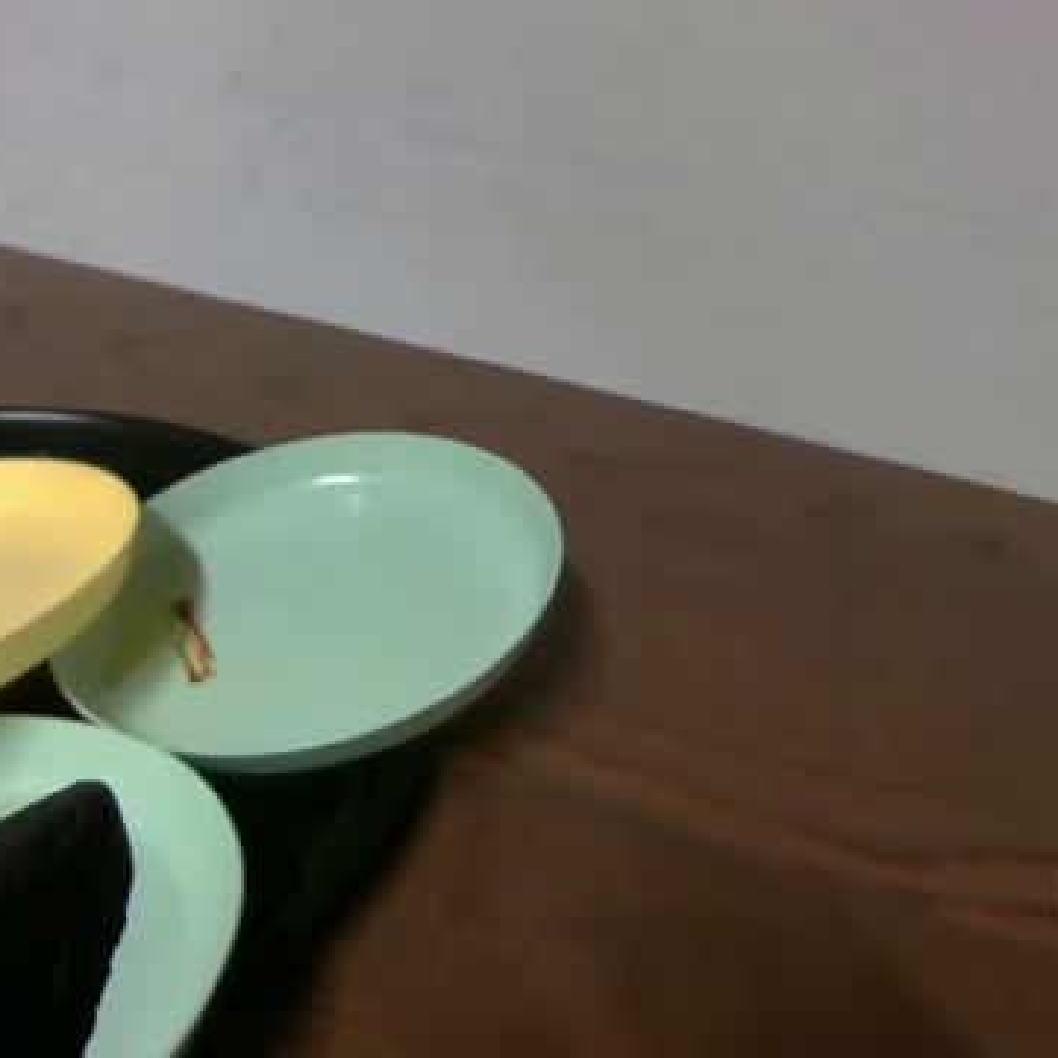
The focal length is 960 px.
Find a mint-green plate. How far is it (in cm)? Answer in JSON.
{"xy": [348, 553], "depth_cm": 38.9}
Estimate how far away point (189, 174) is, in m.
0.642
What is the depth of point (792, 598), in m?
0.440
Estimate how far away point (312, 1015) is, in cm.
24.7
